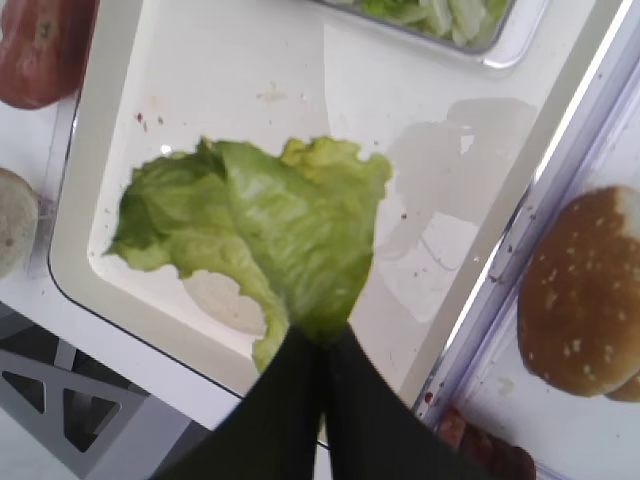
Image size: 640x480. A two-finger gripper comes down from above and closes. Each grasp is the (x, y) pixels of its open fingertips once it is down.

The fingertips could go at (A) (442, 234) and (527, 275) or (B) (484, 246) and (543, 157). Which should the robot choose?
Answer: A

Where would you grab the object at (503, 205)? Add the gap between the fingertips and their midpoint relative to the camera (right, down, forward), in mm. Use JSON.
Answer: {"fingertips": [[469, 220], [524, 244]], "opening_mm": 29, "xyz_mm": [88, 4, 248]}

